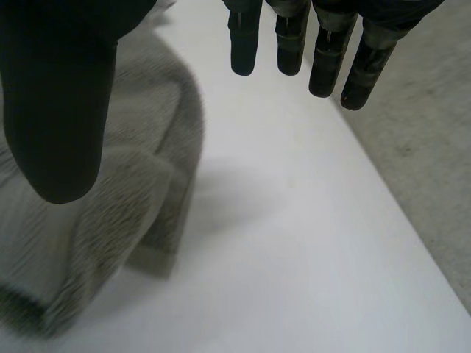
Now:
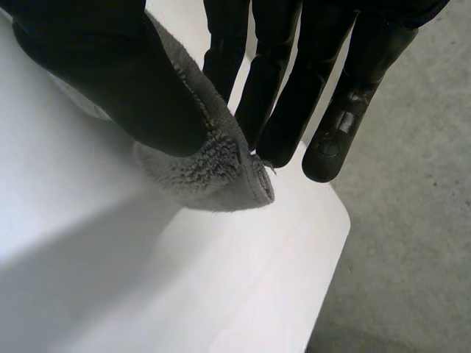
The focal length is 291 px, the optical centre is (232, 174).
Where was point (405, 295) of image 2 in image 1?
out of view
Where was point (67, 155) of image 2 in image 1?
[159, 307]
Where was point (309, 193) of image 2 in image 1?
[446, 333]
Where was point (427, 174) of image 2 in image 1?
out of view
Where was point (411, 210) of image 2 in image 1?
out of view
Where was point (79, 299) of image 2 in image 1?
out of view
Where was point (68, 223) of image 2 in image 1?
out of view
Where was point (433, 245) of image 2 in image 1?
out of view
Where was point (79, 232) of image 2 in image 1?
out of view
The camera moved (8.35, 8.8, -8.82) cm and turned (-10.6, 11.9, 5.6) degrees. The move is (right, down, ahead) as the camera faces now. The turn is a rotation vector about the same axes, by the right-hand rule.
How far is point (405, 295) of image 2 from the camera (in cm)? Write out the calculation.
Match in image 1: out of view, so can't triangulate
Depth by eye ~ 76.9 cm
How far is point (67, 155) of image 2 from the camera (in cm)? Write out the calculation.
Match in image 1: (159, 307)
Lens distortion: small
Without the rotation = (159, 307) rotated by (10.6, -11.9, -5.6) degrees = (109, 262)
Shift in y = 262 - 155 = 107 px
Pixels from centre = 262 - 174 = 88 px
Depth = (focal length * move down - pixels from centre * move ahead) / shift = (291 * 8.8 - 88 * (-8.82)) / 107 = (2560.8 - (-776.16)) / 107 = 3336.96 / 107 = 31.2 cm
